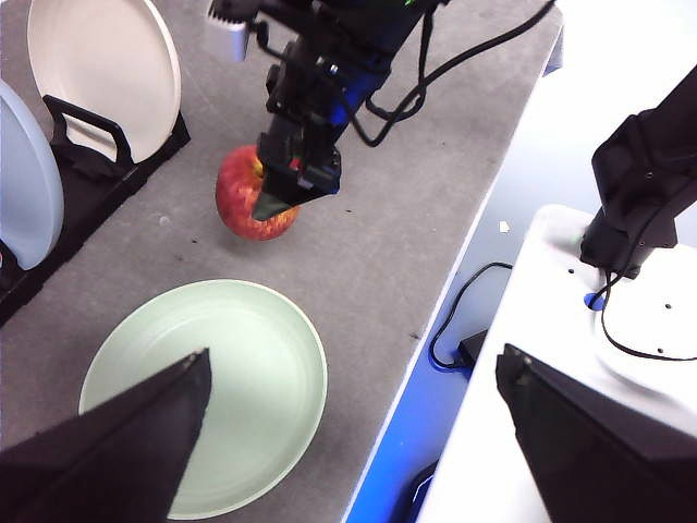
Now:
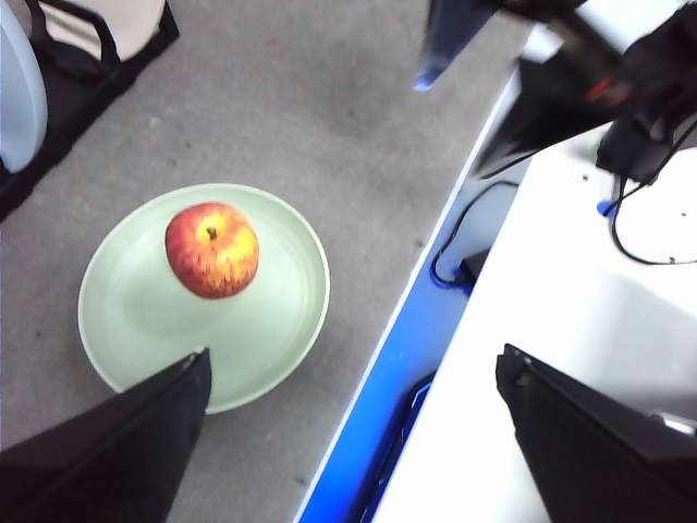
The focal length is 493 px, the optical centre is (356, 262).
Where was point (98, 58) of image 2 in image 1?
[113, 160]
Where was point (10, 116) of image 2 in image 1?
[27, 218]
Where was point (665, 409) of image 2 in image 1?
hidden
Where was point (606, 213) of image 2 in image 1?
[591, 304]
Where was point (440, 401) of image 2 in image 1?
[439, 502]
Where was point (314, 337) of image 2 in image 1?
[312, 434]
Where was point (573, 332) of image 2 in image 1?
hidden
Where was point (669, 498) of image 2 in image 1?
on the gripper
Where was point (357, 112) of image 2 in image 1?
[354, 209]
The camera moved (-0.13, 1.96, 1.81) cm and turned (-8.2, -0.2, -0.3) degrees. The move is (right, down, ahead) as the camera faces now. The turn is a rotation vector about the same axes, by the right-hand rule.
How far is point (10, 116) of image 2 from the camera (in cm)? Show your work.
Same point in image 1: (27, 218)
Lens distortion: small
Without the rotation = (27, 218) rotated by (8.2, 0.2, 0.3) degrees = (22, 144)
Disparity in y = 144 - 116 = 28 px
Pixels from centre = 144 - 262 = -118 px
Depth = (focal length * move down - pixels from centre * move ahead) / disparity = (493 * 1.96 - (-118) * 1.81) / 28 = (966.28 - (-213.58)) / 28 = 1179.86 / 28 = 42.1 cm
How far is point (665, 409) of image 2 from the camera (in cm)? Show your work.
Same point in image 1: hidden, so can't triangulate
Depth ~ 38.5 cm
